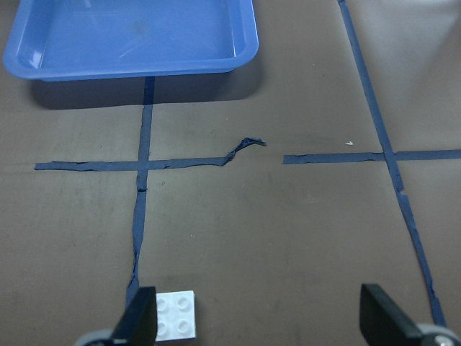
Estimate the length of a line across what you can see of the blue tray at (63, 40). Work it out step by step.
Real span: about 26.3 cm
Edge pixels: (9, 40), (257, 40)
Apparent span = 257 - 9 = 248 px
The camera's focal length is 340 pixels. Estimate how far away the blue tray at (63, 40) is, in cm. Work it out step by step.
Depth = focal length * real span / apparent span = 340 * 26.3 / 248 = 36.1 cm
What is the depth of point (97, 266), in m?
0.275
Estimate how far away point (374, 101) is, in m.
0.356
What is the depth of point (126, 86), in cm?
36.1
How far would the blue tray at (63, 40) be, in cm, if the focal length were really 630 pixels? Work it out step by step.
Depth = focal length * real span / apparent span = 630 * 26.3 / 248 = 66.8 cm
